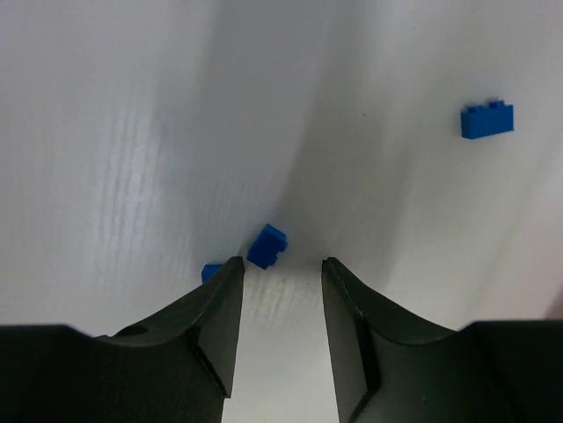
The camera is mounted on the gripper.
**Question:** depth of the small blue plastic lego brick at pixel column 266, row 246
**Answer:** 6 in

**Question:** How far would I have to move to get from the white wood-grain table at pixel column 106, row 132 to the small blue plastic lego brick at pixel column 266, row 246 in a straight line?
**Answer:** 3 in

